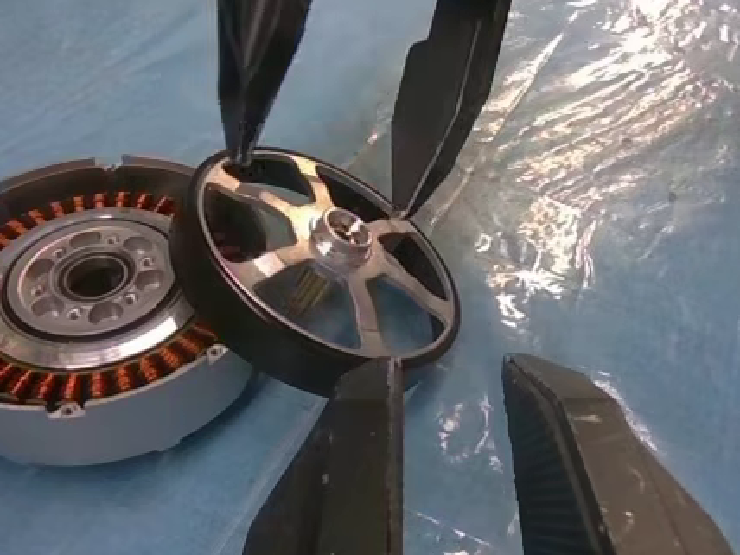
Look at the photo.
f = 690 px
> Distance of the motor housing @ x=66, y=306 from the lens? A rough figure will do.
17 centimetres
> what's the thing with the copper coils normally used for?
it's part of an electric motor, used to make something spin when powered.
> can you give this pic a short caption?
gripper fingers around motor parts on blue plastic
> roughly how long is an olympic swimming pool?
50 metres
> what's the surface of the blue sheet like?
shiny and wrinkled
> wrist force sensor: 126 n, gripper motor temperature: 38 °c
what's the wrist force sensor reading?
the wrist force sensor reads 126 n.
